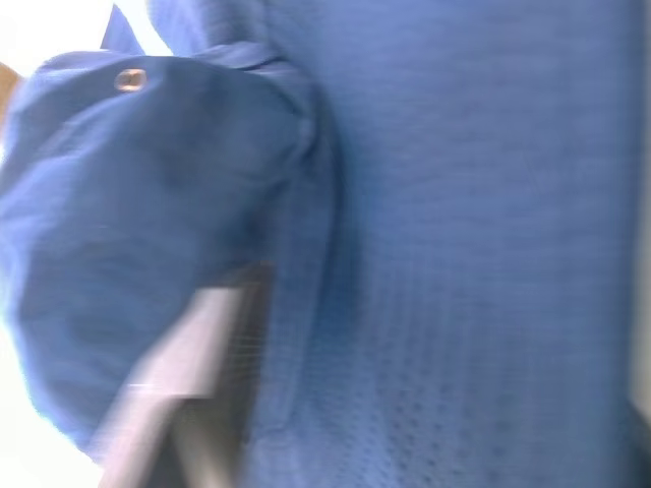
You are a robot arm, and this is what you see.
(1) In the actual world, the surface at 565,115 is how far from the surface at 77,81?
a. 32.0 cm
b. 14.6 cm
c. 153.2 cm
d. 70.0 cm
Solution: b. 14.6 cm
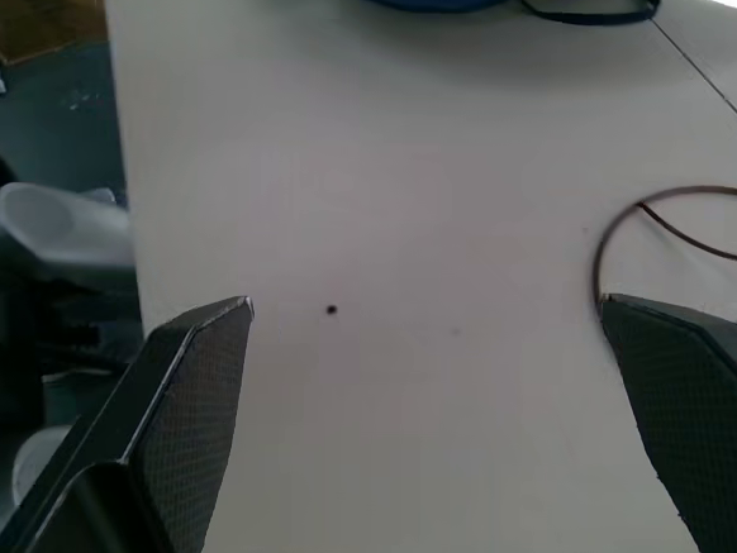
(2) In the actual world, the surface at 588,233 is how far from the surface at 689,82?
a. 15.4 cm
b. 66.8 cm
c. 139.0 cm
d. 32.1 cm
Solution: a. 15.4 cm
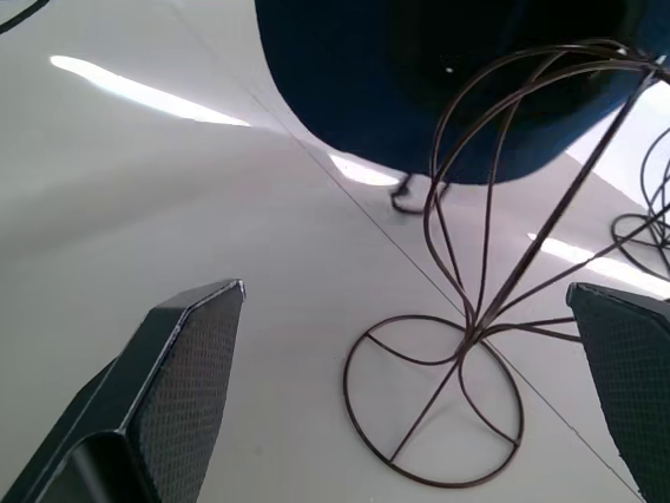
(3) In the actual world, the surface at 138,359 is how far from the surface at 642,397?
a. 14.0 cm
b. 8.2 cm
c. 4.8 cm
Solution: b. 8.2 cm
